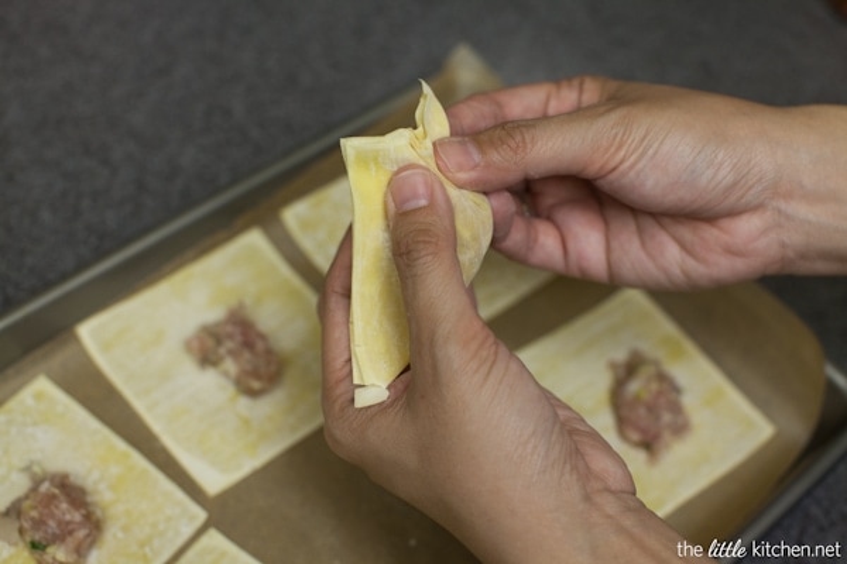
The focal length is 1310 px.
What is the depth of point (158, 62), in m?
0.568
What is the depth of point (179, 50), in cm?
57.5
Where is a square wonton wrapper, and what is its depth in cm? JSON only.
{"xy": [336, 216], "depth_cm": 51.1}
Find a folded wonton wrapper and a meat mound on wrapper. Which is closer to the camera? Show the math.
Folded wonton wrapper: pixel (376, 246), depth ≈ 39.1 cm
Meat mound on wrapper: pixel (647, 403), depth ≈ 48.2 cm
Comparison: 39.1 < 48.2
Closer: folded wonton wrapper
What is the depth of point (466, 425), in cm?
35.8
